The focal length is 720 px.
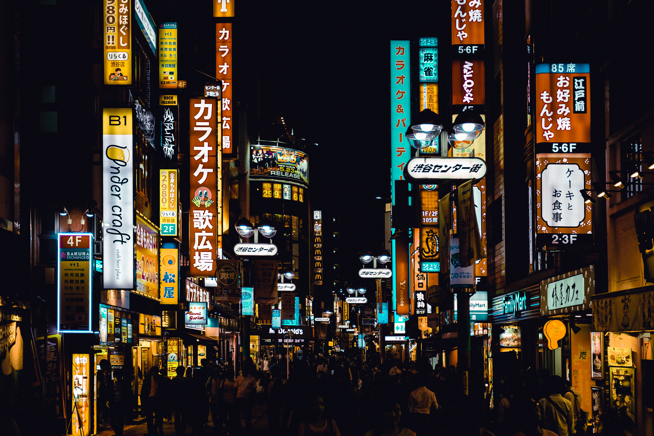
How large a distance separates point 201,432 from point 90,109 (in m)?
10.00

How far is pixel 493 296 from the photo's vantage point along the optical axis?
3334 cm

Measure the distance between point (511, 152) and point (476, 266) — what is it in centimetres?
508

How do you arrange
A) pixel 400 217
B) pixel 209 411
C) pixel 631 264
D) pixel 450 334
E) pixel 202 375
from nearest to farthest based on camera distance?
pixel 631 264 → pixel 202 375 → pixel 209 411 → pixel 450 334 → pixel 400 217

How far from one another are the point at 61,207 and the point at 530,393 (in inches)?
529

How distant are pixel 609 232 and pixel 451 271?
4.24m

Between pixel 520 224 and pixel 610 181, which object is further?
pixel 520 224

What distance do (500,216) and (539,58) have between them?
8.05 metres

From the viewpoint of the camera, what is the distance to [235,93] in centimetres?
3562

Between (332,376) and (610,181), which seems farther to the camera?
(332,376)

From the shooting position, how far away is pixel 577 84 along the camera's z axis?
59.6 ft

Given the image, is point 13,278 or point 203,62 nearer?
point 13,278

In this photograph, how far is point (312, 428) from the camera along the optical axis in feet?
30.1

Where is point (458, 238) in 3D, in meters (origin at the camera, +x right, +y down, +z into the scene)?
(3.50, 0.56, 19.14)

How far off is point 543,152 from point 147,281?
47.9 feet

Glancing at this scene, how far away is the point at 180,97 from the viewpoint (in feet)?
108

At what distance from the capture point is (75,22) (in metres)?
20.6

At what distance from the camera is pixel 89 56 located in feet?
69.0

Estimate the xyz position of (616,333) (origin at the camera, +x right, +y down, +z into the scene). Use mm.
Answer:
(7050, 2809, 17469)

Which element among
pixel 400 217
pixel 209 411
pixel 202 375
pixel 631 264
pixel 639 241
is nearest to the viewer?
pixel 639 241

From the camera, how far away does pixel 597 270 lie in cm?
1838

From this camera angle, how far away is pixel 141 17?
23547mm

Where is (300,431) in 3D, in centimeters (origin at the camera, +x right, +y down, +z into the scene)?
(-34, 275, 924)
